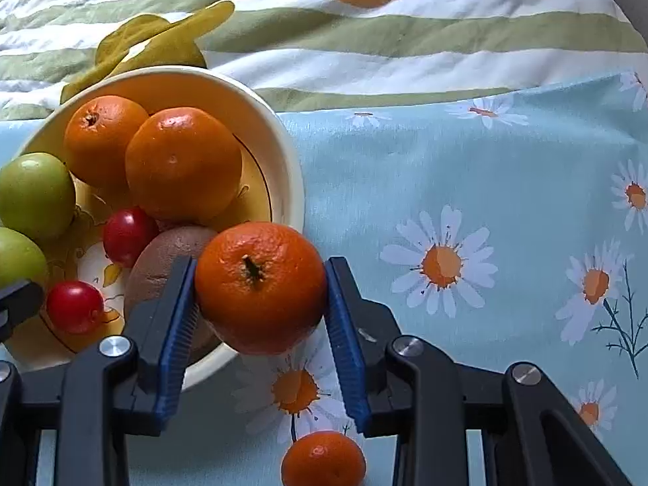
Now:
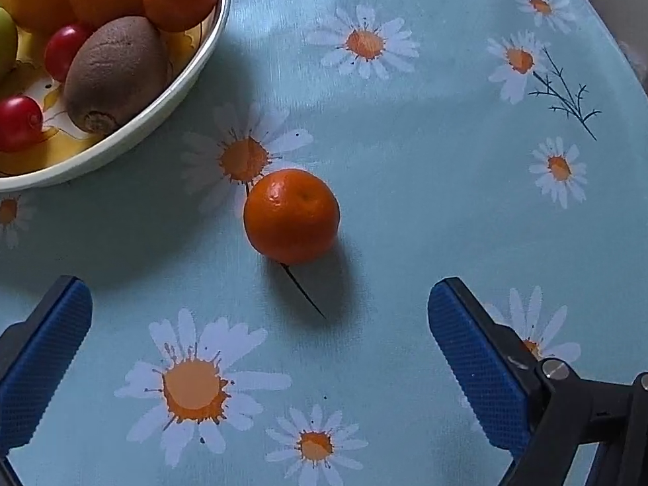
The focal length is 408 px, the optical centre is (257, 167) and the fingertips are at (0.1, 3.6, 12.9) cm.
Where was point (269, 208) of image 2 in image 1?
[307, 463]
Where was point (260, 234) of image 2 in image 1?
[295, 481]
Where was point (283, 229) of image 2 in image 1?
out of view
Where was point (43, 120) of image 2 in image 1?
[104, 303]
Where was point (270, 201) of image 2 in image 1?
[310, 457]
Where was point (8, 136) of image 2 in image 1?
[70, 326]
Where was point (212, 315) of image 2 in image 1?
out of view
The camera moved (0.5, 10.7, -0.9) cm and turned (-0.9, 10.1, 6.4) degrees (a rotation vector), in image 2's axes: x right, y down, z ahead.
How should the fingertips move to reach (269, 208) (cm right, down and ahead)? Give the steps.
Same point in image 1: (307, 463)
Lens distortion: too large to triangulate
Estimated depth ≈ 14.4 cm
Right of the camera = (x - centre x) · depth / focal length = (269 - 257) · 14.4 / 408 = 0.4 cm
Down from the camera = (y - centre y) · depth / focal length = (208 - 167) · 14.4 / 408 = 1.4 cm
Offset = (right, down, depth) - fingertips = (0.4, 1.4, 14.4) - (0.1, 3.6, 12.9) = (0.3, -2.2, 1.5) cm
Between the fingers? no
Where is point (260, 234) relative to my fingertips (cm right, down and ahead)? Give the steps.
Same point in image 1: (295, 481)
Lens distortion: too large to triangulate
Estimated depth ≈ 14.5 cm
Right of the camera = (x - centre x) · depth / focal length = (260 - 257) · 14.5 / 408 = 0.1 cm
Down from the camera = (y - centre y) · depth / focal length = (234 - 167) · 14.5 / 408 = 2.4 cm
Offset = (right, down, depth) - fingertips = (0.1, 2.4, 14.5) - (0.1, 3.6, 12.9) = (0.0, -1.2, 1.6) cm
Between the fingers? no
